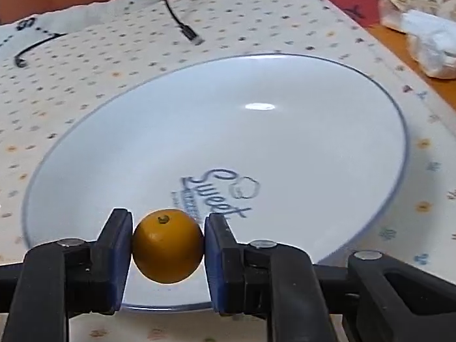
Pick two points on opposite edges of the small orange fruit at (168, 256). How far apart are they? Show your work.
True size ≈ 2.0 cm
Opposite edges: (168, 209), (168, 283)
Apparent size = 283 - 209 = 74 px
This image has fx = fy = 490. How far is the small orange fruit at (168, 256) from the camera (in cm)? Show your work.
Distance from the camera = focal length * true size / apparent size = 490 * 2.0 / 74 = 13.2 cm
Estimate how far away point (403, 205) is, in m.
0.22
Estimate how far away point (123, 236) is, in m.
0.11
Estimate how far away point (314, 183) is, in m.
0.25
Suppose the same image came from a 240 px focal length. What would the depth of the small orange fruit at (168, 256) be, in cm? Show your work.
Distance from the camera = focal length * true size / apparent size = 240 * 2.0 / 74 = 6.5 cm
